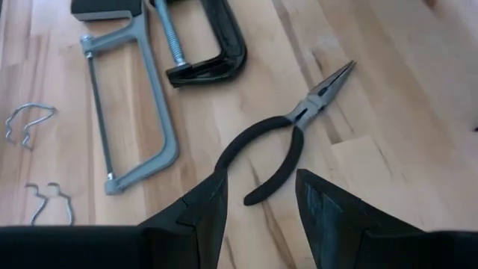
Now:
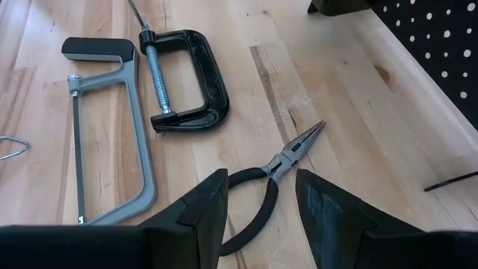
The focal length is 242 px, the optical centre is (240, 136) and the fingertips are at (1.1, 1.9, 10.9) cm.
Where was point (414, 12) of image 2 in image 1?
out of view
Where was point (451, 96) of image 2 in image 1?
out of view
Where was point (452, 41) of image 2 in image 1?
out of view
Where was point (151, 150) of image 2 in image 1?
[169, 106]
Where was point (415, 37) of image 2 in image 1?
out of view
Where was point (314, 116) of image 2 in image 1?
[342, 56]
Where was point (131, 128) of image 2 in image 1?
[148, 86]
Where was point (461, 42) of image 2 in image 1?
out of view
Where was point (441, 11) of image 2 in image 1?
out of view
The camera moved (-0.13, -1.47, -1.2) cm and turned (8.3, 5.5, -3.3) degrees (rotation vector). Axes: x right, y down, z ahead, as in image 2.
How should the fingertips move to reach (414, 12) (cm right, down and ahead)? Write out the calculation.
Same point in image 1: out of view, so can't triangulate
Estimated depth ≈ 24.0 cm
Right of the camera ≈ 17.5 cm
Down from the camera ≈ -12.5 cm
From the fingertips = (right, down, depth) - fingertips = (17.5, -12.5, 24.0) - (1.1, 1.9, 10.9) = (16.4, -14.4, 13.1) cm
Is that point where the fingertips would close? no
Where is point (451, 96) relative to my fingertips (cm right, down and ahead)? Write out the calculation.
Same point in image 1: out of view, so can't triangulate
Estimated depth ≈ 22.6 cm
Right of the camera ≈ 20.0 cm
Down from the camera ≈ -3.8 cm
From the fingertips = (right, down, depth) - fingertips = (20.0, -3.8, 22.6) - (1.1, 1.9, 10.9) = (18.9, -5.7, 11.7) cm
Is that point where the fingertips would close? no
